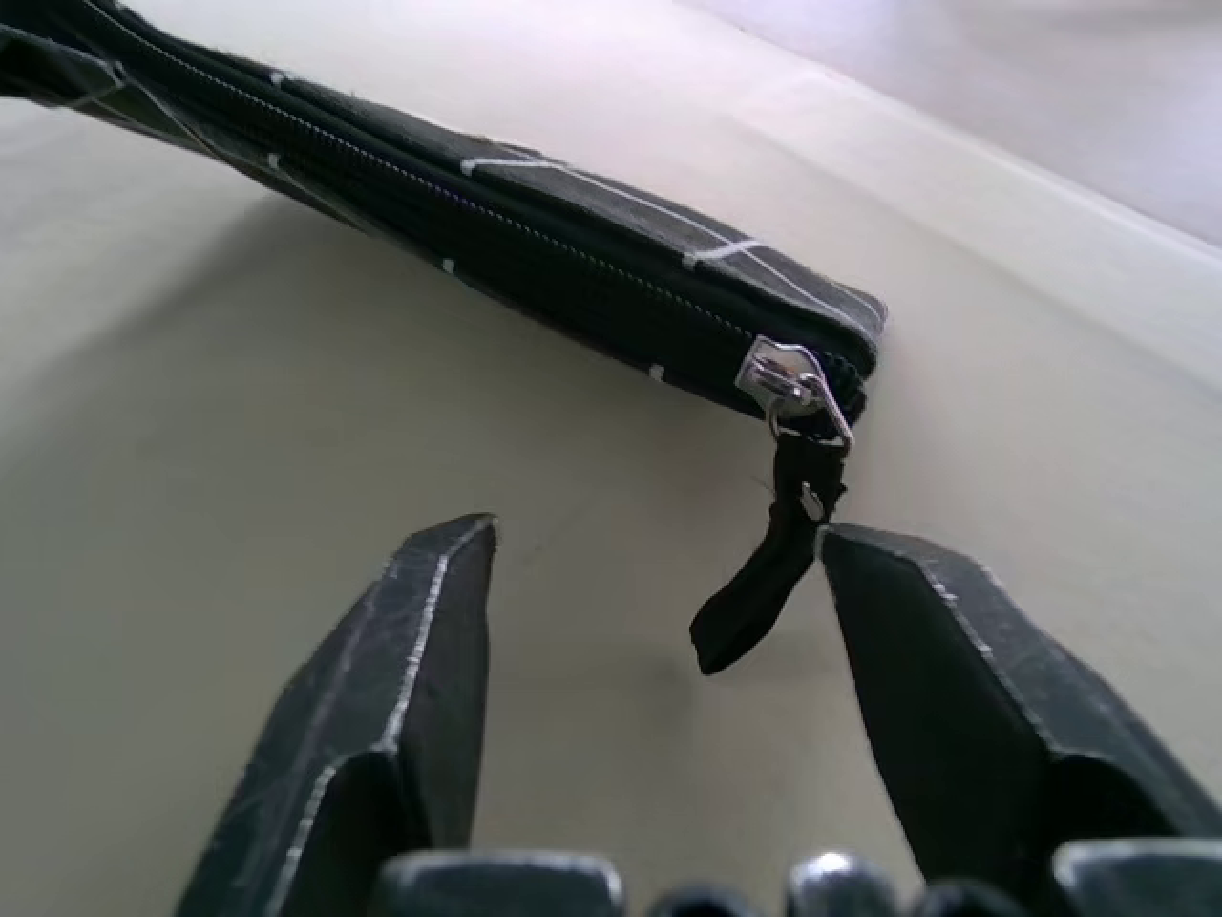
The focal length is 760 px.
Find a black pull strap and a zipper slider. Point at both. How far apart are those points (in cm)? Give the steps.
Black pull strap: at (736, 619), depth: about 11.3 cm
Zipper slider: at (783, 377), depth: about 10.8 cm
Difference across the image: about 3.6 cm
Depth difference = 11.3 - 10.8 = 0.5 cm
Distance = sqrt(difference across the image^2 + depth difference^2) = sqrt(3.6^2 + 0.5^2) = 3.6 cm
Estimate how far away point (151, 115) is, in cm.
16.6
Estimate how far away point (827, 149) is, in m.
0.237
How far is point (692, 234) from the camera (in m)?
0.132
